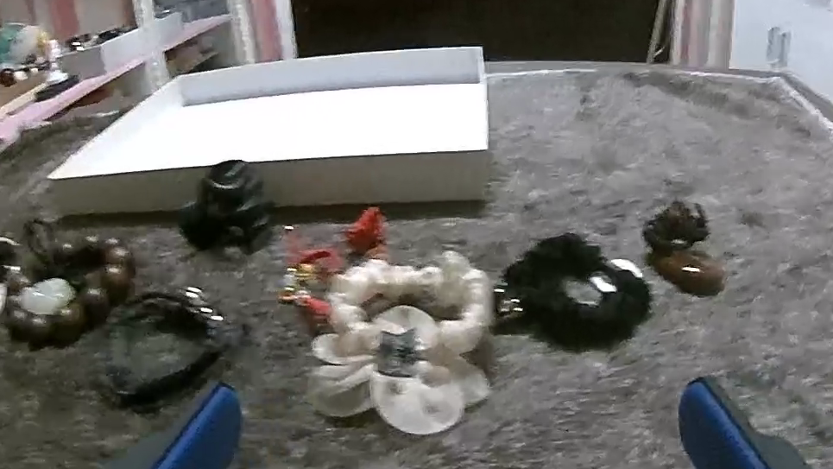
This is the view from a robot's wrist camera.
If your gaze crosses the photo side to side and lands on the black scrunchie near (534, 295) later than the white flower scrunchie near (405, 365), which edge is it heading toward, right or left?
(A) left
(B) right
(B)

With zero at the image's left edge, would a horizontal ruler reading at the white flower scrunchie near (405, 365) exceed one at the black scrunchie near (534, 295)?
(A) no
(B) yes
(A)

